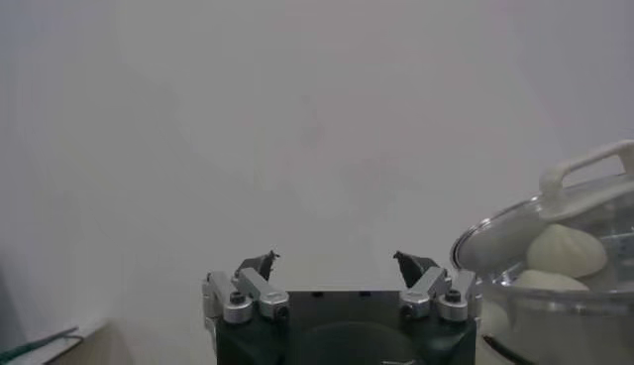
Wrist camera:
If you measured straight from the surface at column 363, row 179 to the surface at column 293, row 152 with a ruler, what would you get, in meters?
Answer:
0.140 m
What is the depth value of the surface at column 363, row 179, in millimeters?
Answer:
The surface at column 363, row 179 sits about 611 mm away.
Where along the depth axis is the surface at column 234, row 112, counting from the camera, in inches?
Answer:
24.3 in.
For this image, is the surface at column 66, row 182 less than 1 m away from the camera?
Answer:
Yes
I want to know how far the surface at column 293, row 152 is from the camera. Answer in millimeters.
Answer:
Roughly 616 mm from the viewpoint.
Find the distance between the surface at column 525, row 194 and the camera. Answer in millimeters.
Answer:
The depth is 593 mm.
